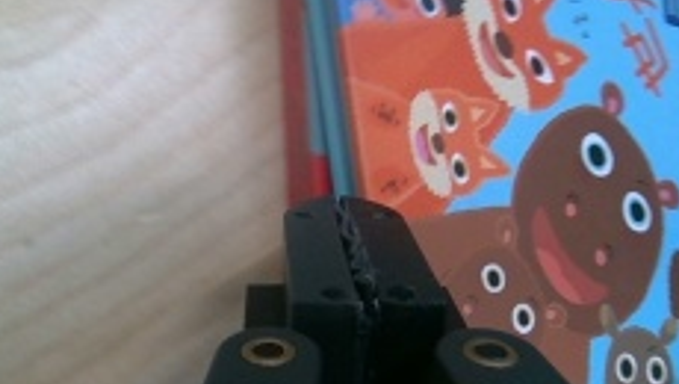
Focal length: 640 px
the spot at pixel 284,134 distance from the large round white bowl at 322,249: Not in the image
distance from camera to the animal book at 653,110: 18 cm
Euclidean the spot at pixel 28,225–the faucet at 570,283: Not in frame
